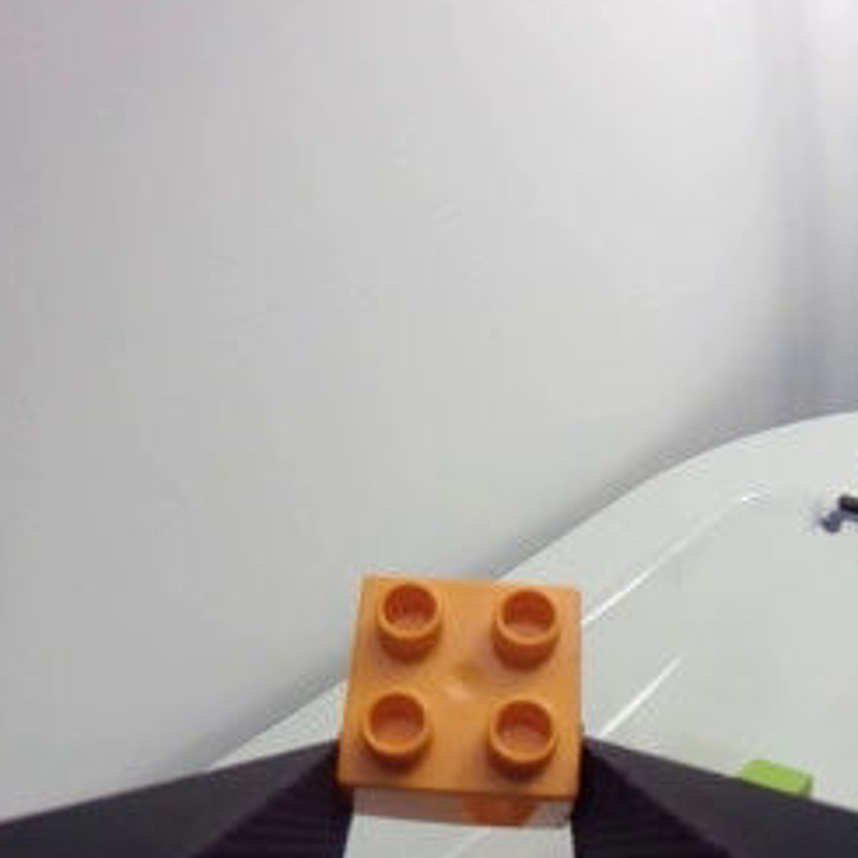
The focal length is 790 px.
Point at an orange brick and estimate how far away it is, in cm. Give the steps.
Position in the image: (467, 695)
Edge pixels: (343, 694), (581, 706)
Span in the image = √((581 - 343)² + (706 - 694)²) = 238 px
Real span ≈ 3.1 cm
Depth = focal length × real span / span in the image = 790 × 3.1 / 238 = 10.3 cm
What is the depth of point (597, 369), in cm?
64.1
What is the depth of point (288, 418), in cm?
45.6
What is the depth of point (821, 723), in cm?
32.0
